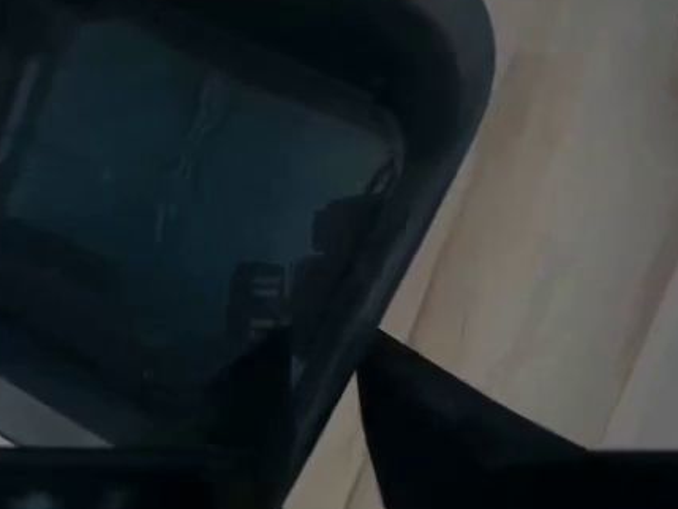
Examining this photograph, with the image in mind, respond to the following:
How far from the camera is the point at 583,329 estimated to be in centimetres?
35.1

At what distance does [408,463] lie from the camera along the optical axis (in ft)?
0.258

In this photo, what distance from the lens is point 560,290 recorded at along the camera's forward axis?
351 mm

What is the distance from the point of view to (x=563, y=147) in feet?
1.143

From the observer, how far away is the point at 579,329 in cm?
35.1

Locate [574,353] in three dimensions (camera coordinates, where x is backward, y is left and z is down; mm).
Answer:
(-352, -153, 65)

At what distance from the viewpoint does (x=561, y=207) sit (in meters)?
0.349

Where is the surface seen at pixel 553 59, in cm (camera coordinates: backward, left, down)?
(-34.8, -13.7, -12.6)

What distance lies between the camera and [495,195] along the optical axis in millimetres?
351

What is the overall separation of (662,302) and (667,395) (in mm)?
61

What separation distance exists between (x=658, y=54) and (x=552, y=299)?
166 millimetres

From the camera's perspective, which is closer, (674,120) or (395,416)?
(395,416)

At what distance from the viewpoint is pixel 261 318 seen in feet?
0.553

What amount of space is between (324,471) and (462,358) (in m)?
0.127

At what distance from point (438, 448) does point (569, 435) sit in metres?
0.332

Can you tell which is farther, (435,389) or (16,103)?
(16,103)

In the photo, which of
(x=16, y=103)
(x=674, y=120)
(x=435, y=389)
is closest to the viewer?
(x=435, y=389)

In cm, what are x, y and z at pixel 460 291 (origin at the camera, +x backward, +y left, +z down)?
(-35.5, -8.0, 2.5)

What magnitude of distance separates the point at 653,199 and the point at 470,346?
14.7 centimetres

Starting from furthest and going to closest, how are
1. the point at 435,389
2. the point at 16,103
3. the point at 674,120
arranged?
the point at 674,120 → the point at 16,103 → the point at 435,389

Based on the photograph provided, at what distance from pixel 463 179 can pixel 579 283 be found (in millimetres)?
101

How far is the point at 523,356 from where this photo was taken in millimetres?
354

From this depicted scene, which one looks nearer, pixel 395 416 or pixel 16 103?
pixel 395 416
